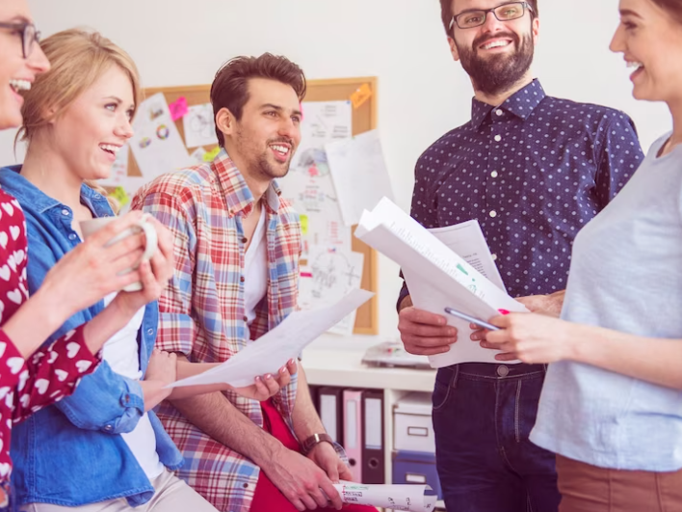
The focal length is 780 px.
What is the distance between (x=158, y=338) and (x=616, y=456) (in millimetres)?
1054

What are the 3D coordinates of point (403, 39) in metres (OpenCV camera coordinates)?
(0.23, -0.81, 2.94)

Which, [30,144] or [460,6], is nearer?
[30,144]

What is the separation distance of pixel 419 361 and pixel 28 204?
1.59 meters

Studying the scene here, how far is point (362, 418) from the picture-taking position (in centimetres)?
265

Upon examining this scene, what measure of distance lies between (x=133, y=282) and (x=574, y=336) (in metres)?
0.61

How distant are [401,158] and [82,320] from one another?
73.8 inches

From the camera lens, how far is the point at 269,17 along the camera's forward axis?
3080 mm

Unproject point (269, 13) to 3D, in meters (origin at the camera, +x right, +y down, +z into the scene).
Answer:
(-0.28, -0.96, 3.08)

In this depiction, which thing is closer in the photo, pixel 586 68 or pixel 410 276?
pixel 410 276

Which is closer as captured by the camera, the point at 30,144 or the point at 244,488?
the point at 30,144

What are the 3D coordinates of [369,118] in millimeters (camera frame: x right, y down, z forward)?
(108, -526, 2986)

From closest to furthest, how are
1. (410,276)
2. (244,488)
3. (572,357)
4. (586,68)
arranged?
(572,357), (410,276), (244,488), (586,68)

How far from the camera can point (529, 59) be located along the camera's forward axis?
173 cm

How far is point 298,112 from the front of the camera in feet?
7.71

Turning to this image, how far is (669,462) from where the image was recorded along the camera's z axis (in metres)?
1.04

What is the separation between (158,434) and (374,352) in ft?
4.23

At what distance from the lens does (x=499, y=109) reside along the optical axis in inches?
67.3

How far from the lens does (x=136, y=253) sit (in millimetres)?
1066

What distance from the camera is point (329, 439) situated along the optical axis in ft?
6.65

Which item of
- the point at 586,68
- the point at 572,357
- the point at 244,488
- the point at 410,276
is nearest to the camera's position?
the point at 572,357

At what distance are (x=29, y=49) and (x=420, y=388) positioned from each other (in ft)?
5.91

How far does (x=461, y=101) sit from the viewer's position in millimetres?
2881
